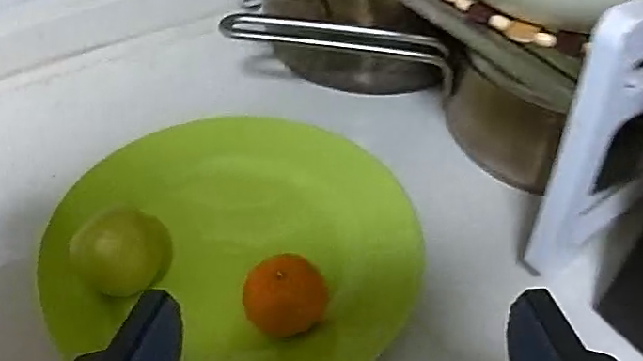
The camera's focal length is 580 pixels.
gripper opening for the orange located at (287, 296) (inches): 1.7
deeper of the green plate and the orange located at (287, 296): green plate
